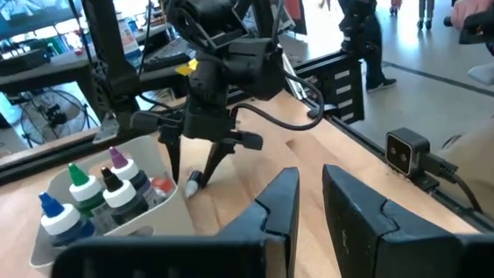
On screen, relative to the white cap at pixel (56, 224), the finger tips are higher.
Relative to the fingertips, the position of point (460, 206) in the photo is lower.
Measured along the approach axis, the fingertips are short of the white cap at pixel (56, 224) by 12.1 centimetres.
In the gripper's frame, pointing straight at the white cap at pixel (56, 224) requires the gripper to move down.
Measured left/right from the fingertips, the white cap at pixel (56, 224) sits 22.5 centimetres to the left.
